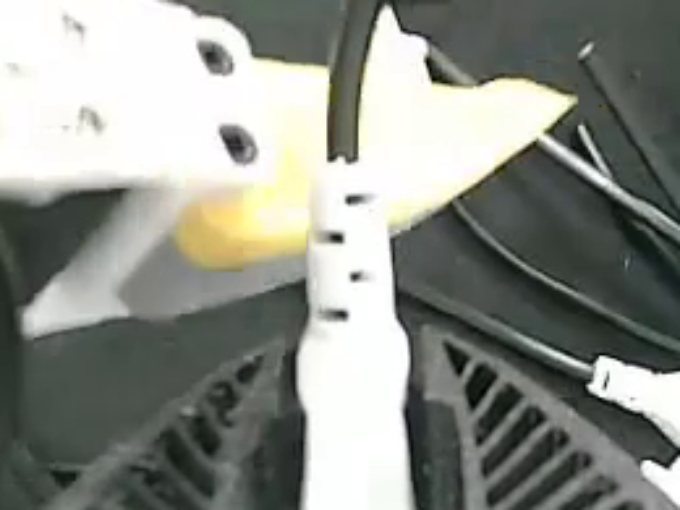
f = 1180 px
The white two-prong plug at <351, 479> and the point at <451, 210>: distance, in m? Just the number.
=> 0.181
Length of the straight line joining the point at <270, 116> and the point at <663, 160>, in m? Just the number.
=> 0.203
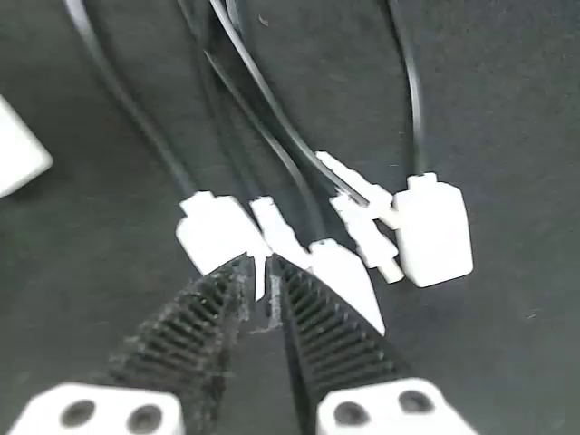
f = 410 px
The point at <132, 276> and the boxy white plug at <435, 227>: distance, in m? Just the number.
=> 0.153
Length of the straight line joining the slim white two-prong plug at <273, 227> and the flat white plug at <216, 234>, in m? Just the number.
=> 0.028
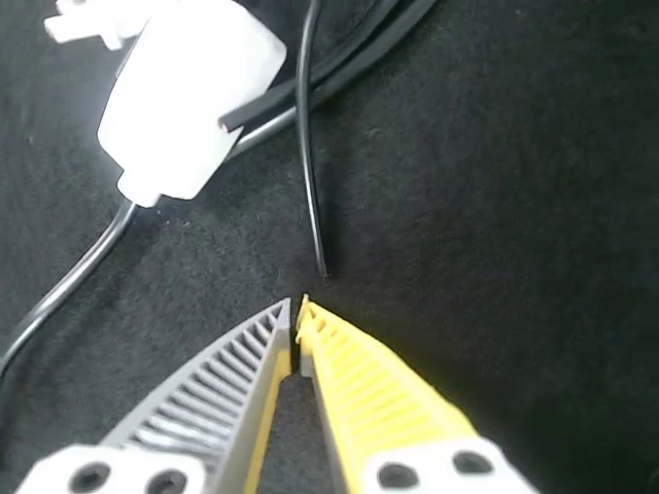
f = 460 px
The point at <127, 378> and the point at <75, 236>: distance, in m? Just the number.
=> 0.048
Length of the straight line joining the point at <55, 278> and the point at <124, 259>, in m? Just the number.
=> 0.026
